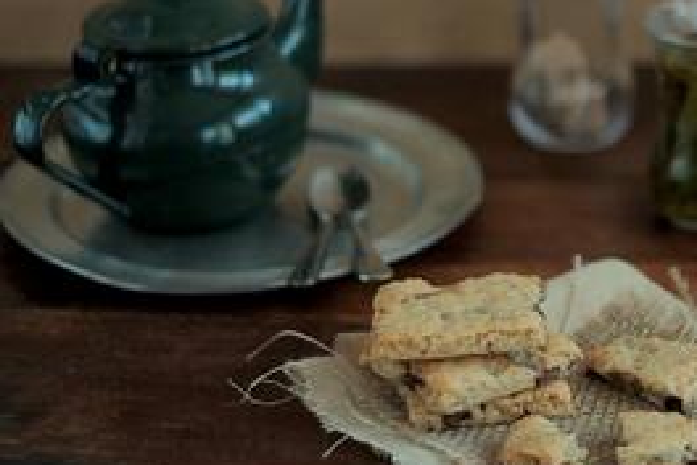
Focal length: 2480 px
The rectangular cookie at (539, 360) and the green teapot at (186, 99) are twenty-one centimetres apart.
Between the surface at (590, 273) and the surface at (471, 318), the distance is eleven centimetres.
Relative to the camera, the green teapot sits at a depth of one hundred five centimetres.
